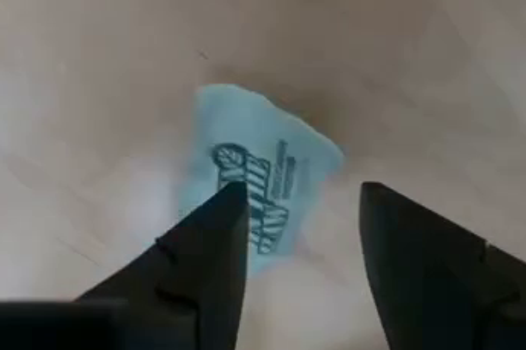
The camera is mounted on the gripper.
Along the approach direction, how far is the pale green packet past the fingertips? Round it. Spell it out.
two centimetres
